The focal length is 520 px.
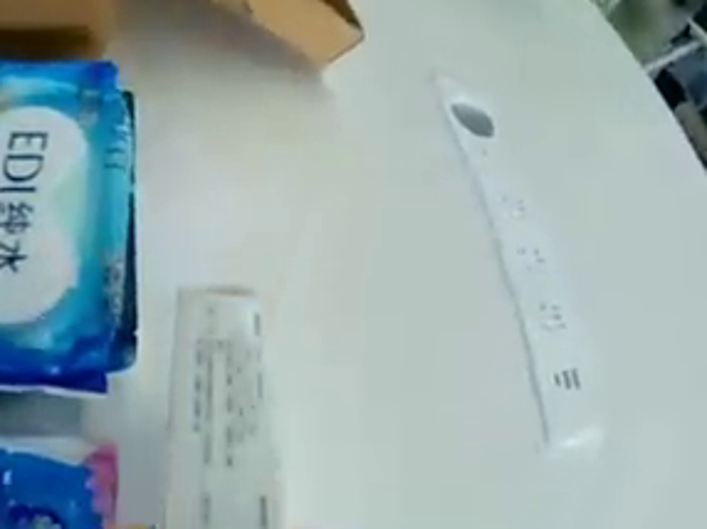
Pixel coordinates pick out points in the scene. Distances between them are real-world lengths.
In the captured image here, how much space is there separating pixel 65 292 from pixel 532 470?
0.258 m

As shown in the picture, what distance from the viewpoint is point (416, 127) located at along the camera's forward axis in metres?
0.367

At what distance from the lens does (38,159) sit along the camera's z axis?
0.190m

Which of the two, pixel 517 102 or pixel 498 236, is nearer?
pixel 498 236

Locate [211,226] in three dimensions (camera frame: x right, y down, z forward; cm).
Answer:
(-7.0, -1.9, 25.0)

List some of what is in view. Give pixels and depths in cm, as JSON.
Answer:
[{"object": "table", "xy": [401, 396], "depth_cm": 25.3}, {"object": "long pale carton", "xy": [218, 483], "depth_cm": 10.5}]

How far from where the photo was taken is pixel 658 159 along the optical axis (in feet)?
2.007

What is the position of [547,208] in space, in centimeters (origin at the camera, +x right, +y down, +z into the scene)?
(15.8, -4.5, 39.8)

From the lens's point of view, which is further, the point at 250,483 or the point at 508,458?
the point at 508,458

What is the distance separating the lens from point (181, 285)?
227mm

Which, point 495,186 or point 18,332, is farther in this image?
point 495,186

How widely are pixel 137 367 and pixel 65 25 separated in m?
0.187

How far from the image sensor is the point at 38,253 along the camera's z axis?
171 mm

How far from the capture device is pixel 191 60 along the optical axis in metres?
0.303

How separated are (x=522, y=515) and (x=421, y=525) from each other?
70mm

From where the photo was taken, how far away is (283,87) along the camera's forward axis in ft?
1.067

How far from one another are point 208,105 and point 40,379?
19.7 centimetres

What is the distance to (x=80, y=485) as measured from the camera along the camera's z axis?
0.128 meters
